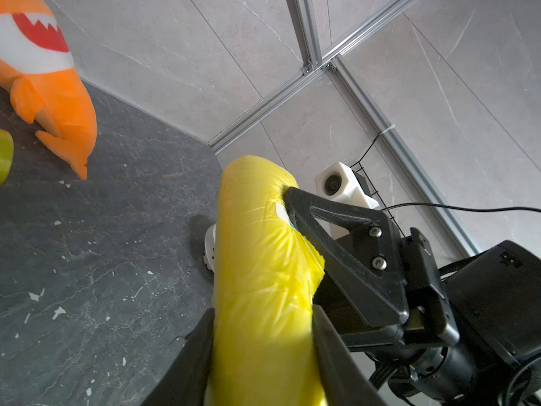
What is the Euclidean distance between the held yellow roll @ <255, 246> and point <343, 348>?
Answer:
They're about 4.3 cm apart.
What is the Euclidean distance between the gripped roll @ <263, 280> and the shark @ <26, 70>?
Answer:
They're about 34.2 cm apart.
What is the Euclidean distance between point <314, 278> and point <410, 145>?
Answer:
They're about 66.1 cm apart.
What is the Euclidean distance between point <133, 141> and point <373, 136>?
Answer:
They're about 61.0 cm apart.
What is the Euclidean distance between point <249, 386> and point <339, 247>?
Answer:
They're about 6.9 cm apart.
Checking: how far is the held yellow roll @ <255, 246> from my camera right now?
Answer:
Close to 9.1 cm.
